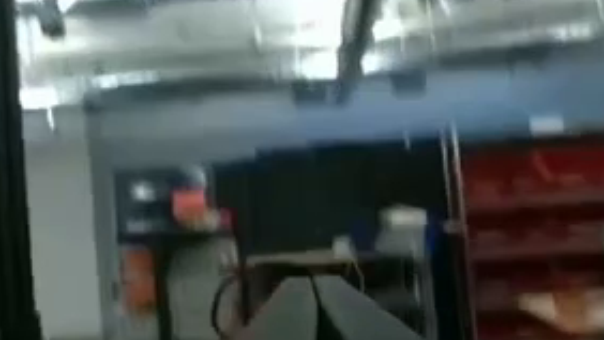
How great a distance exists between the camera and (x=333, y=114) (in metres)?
4.779

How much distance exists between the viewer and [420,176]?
444.8cm

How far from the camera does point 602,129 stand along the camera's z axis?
14.254 ft

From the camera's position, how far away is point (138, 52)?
14.907 ft

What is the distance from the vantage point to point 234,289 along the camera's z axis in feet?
9.334

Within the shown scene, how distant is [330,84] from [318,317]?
477.5cm

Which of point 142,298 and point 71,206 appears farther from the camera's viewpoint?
point 71,206

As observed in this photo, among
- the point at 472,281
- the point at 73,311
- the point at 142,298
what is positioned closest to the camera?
the point at 142,298

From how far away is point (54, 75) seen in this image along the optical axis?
4508mm

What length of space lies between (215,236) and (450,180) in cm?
201.5

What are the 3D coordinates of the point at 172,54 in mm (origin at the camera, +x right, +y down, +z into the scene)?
(-873, -772, 4582)

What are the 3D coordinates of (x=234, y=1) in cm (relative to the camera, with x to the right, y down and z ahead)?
(-40.2, -98.7, 404.0)

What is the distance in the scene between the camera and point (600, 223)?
4113 mm

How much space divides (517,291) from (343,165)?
129.2 centimetres

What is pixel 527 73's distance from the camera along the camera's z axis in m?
4.787

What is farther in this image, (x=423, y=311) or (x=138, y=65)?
(x=138, y=65)

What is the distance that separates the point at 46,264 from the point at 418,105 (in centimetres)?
274.7

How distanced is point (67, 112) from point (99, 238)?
0.942 metres

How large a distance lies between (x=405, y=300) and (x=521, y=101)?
159.3cm

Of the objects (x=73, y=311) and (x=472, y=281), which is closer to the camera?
(x=472, y=281)

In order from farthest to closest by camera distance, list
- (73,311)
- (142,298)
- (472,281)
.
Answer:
(73,311), (472,281), (142,298)

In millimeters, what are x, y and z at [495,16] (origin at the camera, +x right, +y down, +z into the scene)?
(1201, -964, 4468)

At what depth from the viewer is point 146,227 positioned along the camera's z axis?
8.768 feet
